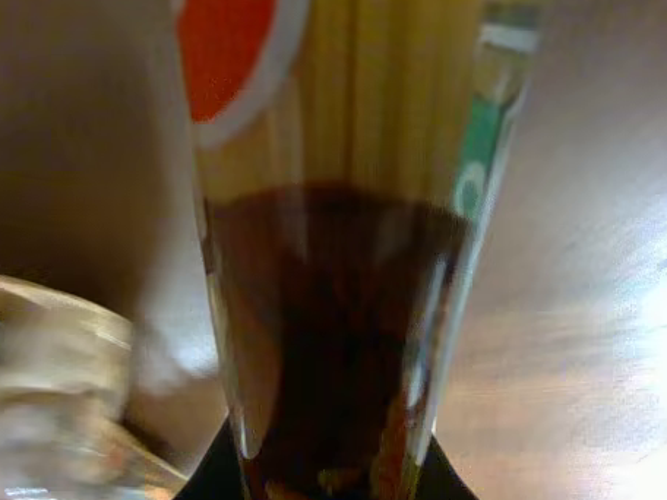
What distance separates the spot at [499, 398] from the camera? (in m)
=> 0.218m.
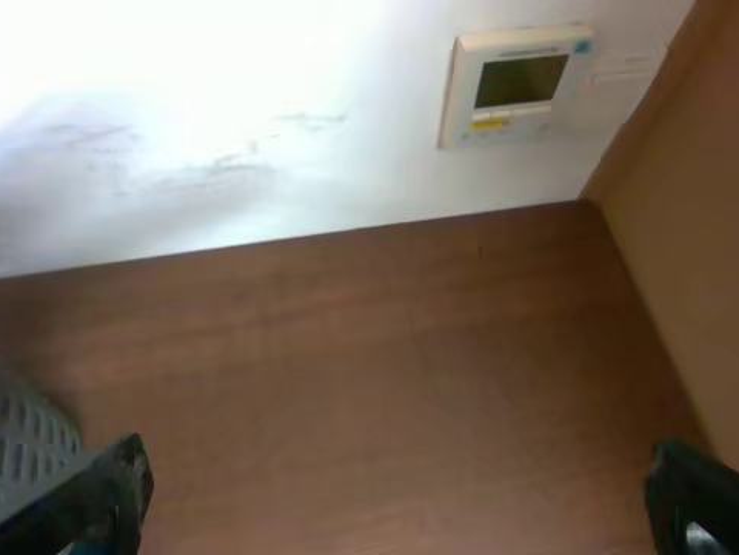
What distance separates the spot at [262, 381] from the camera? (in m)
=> 0.537m.
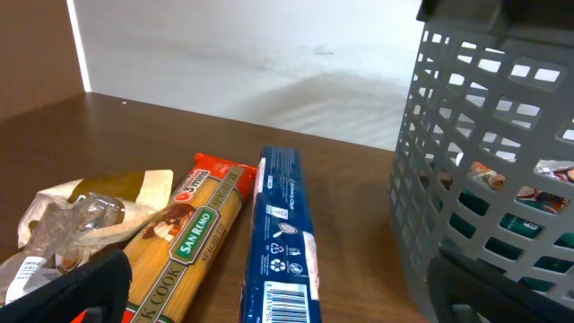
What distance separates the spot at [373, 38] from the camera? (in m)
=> 0.529m.
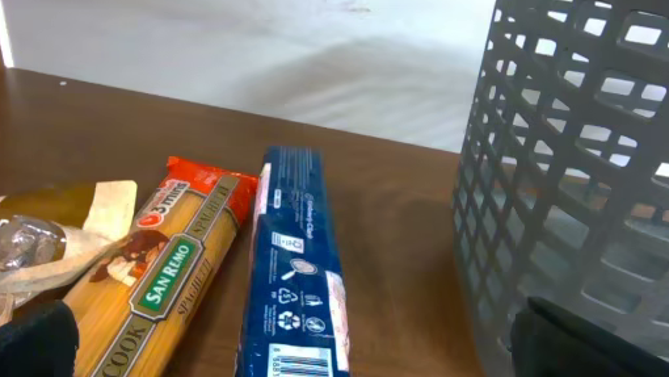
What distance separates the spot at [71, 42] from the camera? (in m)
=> 0.611m.
